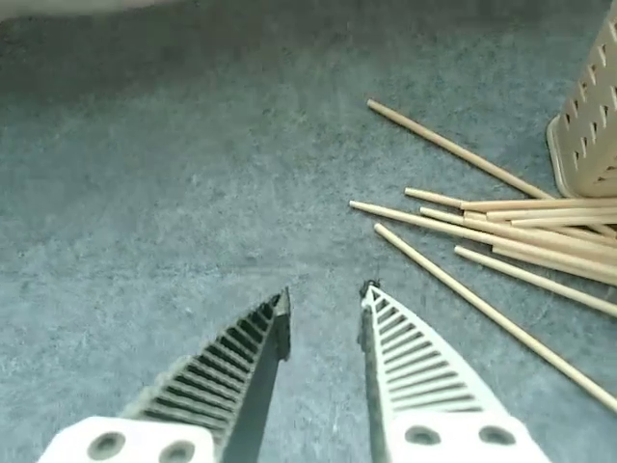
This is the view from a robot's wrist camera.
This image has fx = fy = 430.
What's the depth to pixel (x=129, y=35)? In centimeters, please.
Around 45.3 centimeters.
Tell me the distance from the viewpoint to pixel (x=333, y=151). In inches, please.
Around 13.4 inches.
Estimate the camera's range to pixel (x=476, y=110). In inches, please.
Around 12.7 inches.
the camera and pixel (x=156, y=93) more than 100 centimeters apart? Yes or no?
No.
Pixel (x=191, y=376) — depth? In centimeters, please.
Around 9.4 centimeters.
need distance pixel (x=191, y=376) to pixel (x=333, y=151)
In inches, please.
Around 10.5 inches.
